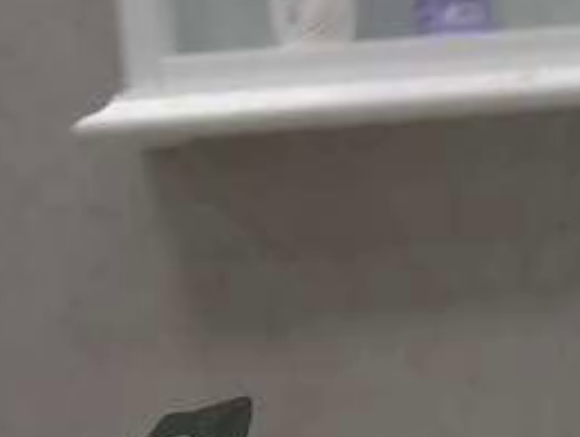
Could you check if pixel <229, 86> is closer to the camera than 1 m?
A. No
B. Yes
B
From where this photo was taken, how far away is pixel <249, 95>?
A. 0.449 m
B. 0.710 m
A
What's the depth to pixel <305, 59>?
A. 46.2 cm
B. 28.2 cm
A
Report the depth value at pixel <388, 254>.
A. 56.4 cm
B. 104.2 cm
A
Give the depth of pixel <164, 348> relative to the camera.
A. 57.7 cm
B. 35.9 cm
A
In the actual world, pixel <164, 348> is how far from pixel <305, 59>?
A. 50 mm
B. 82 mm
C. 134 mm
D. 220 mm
D
